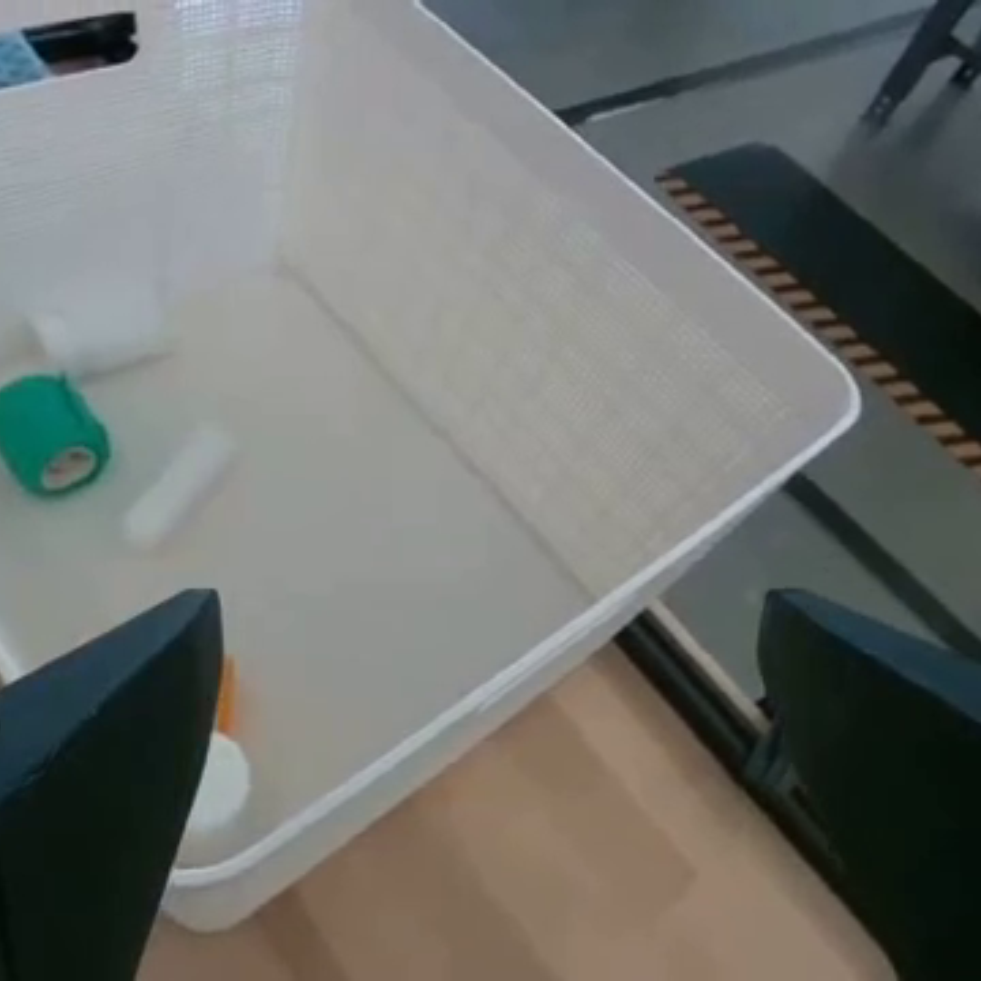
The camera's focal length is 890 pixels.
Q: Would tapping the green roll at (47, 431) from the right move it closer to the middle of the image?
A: no
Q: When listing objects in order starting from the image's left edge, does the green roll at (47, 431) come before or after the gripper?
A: before
